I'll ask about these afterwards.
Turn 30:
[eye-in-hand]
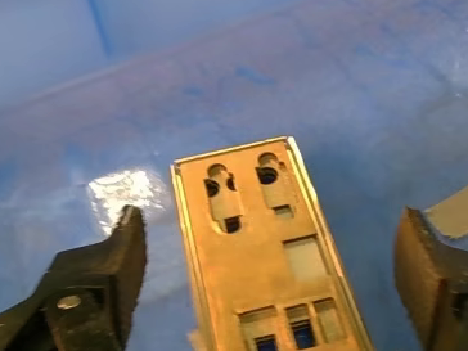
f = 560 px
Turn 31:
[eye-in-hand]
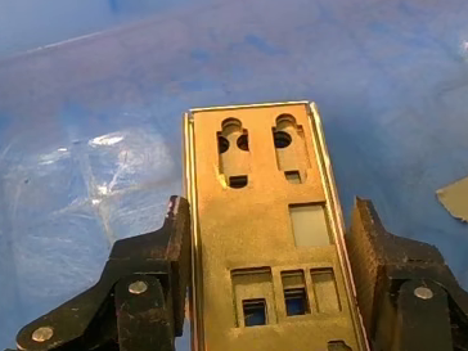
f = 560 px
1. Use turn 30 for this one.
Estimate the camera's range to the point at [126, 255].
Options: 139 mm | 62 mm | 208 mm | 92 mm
139 mm
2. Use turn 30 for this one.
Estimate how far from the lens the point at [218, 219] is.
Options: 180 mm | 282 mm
180 mm
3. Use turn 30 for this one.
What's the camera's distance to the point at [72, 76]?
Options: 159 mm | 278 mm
278 mm
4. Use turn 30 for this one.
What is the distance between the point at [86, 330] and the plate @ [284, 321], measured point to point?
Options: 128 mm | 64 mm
64 mm
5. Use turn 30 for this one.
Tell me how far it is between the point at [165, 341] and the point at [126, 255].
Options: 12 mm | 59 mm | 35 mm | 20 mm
59 mm
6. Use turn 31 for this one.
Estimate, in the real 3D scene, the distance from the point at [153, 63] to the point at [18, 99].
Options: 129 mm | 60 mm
60 mm
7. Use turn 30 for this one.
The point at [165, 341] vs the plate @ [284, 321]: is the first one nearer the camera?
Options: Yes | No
No
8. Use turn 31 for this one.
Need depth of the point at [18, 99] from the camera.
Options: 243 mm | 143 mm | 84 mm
243 mm
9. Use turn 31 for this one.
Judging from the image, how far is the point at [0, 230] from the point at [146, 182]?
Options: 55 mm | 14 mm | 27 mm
55 mm
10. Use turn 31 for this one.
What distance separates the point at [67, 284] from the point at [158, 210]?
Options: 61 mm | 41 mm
41 mm
